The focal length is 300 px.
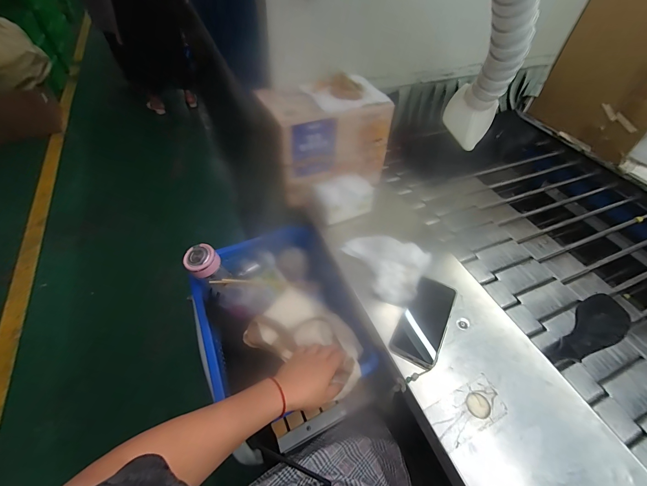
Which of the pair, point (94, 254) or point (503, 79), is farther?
point (94, 254)

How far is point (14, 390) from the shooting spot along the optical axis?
1.182m

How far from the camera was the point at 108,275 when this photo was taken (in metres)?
1.506

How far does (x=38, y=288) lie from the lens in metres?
1.476

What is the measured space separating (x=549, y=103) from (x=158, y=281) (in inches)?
70.84

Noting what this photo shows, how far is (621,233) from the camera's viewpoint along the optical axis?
2.933 feet

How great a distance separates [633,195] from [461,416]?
95.9 centimetres

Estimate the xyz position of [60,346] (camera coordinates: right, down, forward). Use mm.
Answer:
(-1191, 470, 1347)

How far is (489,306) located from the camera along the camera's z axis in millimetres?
584

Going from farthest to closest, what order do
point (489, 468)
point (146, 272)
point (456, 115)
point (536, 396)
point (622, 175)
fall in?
point (146, 272), point (622, 175), point (456, 115), point (536, 396), point (489, 468)

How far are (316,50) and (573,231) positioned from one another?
1.078m

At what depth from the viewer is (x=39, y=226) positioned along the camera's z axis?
5.803 ft

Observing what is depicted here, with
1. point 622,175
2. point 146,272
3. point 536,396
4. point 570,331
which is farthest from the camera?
point 146,272

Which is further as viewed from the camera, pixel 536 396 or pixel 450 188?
pixel 450 188

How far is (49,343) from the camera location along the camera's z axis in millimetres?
1342

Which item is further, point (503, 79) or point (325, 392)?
point (503, 79)

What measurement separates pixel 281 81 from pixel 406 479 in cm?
85.9

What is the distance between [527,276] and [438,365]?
1.164ft

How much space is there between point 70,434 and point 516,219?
1.736 m

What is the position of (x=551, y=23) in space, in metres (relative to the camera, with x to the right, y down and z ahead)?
(0.749, -0.721, 0.976)

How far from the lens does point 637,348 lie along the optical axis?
579mm

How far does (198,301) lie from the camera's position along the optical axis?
2.067ft

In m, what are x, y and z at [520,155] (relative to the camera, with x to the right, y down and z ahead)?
(0.703, -0.314, 1.062)
